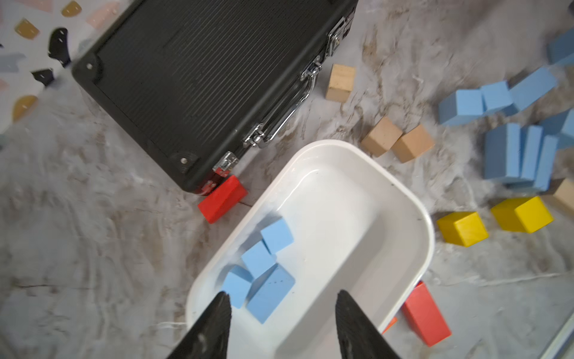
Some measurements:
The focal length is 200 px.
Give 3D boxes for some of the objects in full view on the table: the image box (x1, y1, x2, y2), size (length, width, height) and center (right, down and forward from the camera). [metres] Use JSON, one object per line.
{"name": "yellow block", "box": [437, 212, 488, 247], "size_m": [0.032, 0.032, 0.030], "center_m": [0.206, 0.054, 0.243]}
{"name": "wooden block", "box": [392, 125, 435, 163], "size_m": [0.034, 0.029, 0.030], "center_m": [0.155, -0.040, 0.258]}
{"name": "wooden block", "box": [326, 64, 356, 103], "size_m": [0.032, 0.030, 0.030], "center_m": [0.070, -0.115, 0.270]}

